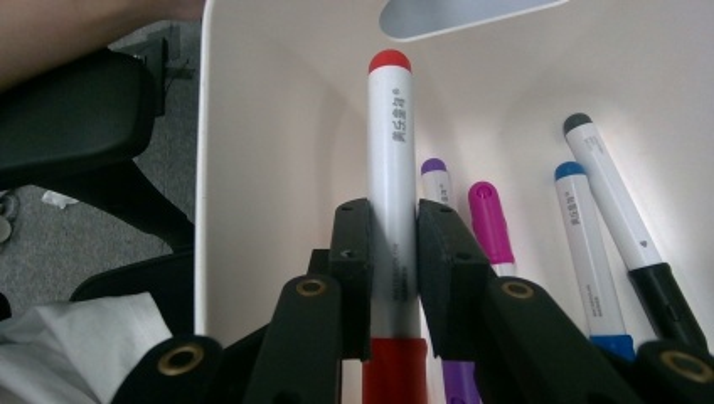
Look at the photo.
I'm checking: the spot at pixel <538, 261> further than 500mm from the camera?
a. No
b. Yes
a.
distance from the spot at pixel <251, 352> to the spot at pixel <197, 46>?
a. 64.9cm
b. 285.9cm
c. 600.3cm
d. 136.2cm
d.
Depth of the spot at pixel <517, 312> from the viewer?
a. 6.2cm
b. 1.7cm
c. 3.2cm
a.
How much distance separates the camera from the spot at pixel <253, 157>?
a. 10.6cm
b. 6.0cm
a.
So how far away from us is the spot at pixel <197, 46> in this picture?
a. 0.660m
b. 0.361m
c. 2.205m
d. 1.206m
d.
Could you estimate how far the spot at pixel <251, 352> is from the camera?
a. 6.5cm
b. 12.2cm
a.
